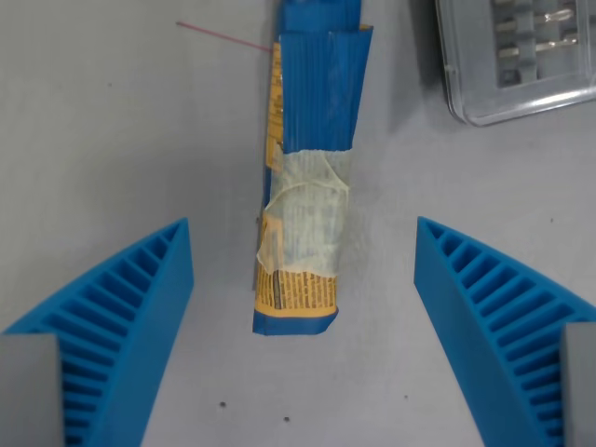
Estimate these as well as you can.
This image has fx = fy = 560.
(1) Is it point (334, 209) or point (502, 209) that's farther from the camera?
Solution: point (502, 209)
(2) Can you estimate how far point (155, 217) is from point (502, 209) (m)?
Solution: 0.161
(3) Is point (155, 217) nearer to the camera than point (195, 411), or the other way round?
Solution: point (155, 217)
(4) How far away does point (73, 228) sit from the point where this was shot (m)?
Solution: 0.263
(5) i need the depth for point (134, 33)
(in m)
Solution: 0.228
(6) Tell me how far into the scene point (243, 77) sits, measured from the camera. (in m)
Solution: 0.236
